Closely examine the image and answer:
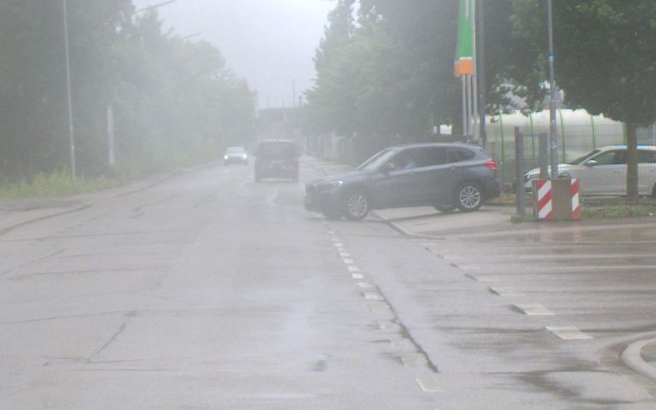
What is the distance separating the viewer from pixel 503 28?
71415 mm

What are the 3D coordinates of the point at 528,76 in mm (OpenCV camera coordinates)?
(5935, -3771, 72187)

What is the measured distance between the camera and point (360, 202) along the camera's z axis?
5395 cm

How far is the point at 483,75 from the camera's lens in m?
70.2

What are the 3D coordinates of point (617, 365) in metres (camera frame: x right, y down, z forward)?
(2.19, 1.20, 18.49)

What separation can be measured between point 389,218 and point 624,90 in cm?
851

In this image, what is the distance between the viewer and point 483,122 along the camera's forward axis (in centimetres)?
6922

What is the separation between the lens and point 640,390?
52.2 ft

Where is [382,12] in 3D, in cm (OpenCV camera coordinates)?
(163, -569, 7268)

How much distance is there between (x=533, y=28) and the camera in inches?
2823

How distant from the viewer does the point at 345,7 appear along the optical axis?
72652mm

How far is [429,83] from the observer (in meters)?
76.2

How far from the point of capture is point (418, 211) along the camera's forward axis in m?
54.4

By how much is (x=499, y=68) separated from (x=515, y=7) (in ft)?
6.34
